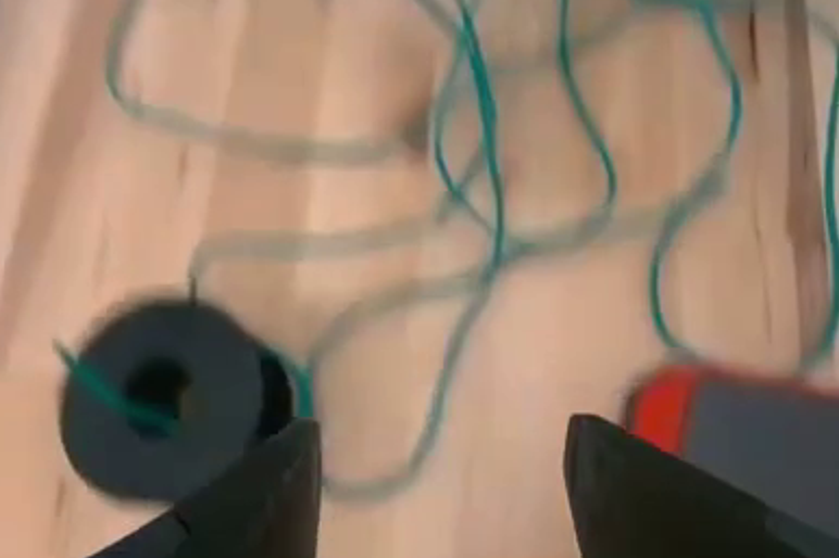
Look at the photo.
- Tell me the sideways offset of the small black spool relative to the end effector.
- left by 7.8 centimetres
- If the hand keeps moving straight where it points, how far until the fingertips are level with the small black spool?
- ~10.8 centimetres
